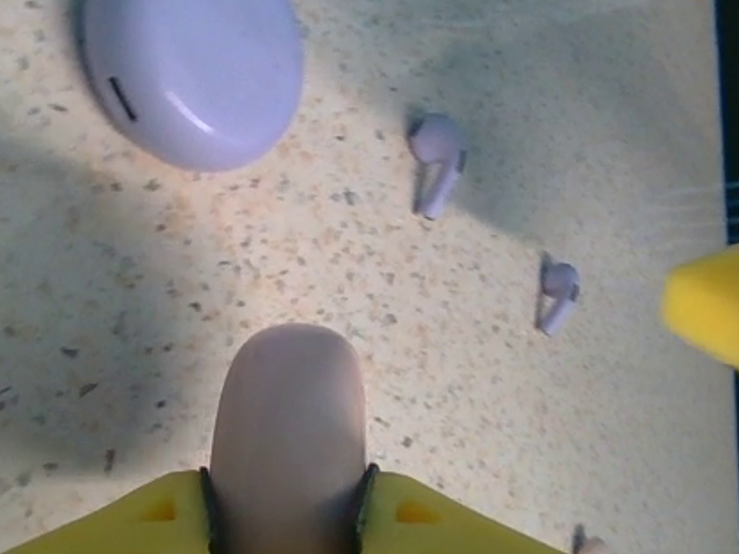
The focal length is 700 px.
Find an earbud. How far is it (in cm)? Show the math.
Location: (438, 142)
Edges: (437, 115), (437, 216)
Apparent size = 216 − 115 = 101 px
Actual size ≈ 3.1 cm
Depth = focal length × actual size ÷ apparent size = 700 × 3.1 ÷ 101 = 21.5 cm
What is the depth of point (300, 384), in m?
0.089
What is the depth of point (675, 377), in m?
0.452
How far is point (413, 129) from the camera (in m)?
0.221
